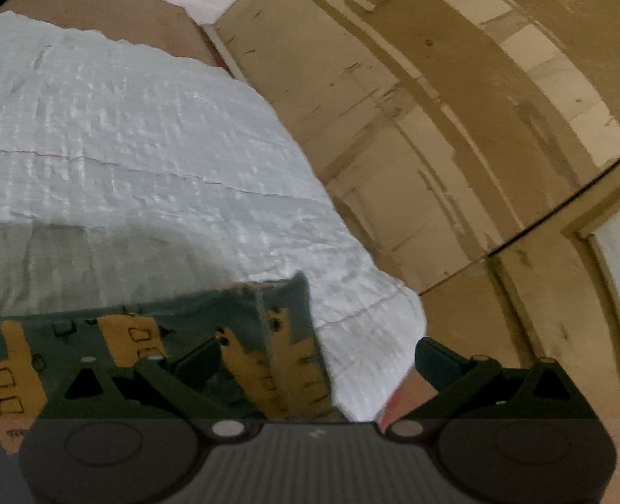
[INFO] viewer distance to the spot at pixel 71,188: 19 cm
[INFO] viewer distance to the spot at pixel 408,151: 66 cm
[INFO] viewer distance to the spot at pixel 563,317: 48 cm
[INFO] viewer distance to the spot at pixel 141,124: 29 cm
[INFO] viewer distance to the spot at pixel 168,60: 41 cm
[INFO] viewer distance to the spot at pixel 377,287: 47 cm
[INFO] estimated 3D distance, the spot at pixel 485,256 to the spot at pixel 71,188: 69 cm
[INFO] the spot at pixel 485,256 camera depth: 58 cm
